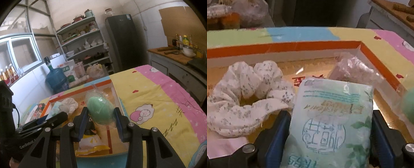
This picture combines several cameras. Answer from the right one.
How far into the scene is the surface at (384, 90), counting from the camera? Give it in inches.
~9.2 in.

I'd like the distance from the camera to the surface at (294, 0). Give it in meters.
~1.630 m.

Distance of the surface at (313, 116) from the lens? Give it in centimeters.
~10.4 cm.

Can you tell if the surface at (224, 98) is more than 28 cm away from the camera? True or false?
False.

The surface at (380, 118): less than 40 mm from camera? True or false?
False.

